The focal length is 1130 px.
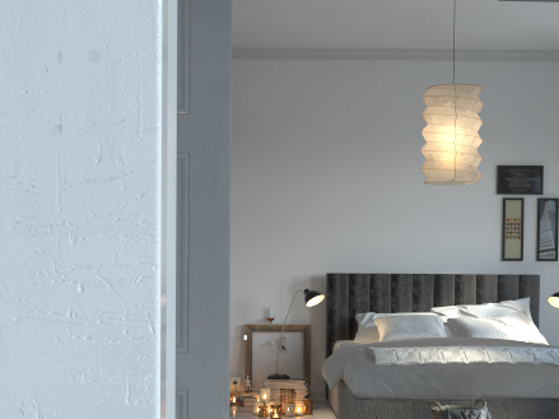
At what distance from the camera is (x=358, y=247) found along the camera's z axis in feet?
29.9

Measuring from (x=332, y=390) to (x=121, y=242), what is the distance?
8168 millimetres

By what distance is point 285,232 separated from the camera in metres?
9.08

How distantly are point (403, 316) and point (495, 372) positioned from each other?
1559mm

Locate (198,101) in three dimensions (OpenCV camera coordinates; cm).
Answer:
(-25, -32, 341)

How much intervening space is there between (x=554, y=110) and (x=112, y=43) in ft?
29.9

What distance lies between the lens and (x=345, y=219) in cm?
911

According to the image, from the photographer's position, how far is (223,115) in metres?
3.41

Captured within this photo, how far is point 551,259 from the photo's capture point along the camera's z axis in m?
9.13

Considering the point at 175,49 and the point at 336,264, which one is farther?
the point at 336,264

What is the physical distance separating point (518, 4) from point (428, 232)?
224 cm

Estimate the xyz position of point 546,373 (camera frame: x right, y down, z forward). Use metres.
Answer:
(1.63, 1.00, 6.90)

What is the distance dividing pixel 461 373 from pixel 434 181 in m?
1.33

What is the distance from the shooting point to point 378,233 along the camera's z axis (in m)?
9.11

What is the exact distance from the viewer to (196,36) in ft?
11.2

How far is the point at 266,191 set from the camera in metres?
9.09

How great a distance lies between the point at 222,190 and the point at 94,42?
3019mm

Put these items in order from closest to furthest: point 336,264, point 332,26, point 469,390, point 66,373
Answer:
point 66,373, point 469,390, point 332,26, point 336,264

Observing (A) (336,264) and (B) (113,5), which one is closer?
(B) (113,5)

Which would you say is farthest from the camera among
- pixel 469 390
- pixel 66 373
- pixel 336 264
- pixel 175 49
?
pixel 336 264

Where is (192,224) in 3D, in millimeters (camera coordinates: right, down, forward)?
(-261, 47, 3398)

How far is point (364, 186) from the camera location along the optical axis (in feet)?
29.9

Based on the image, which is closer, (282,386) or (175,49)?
(175,49)
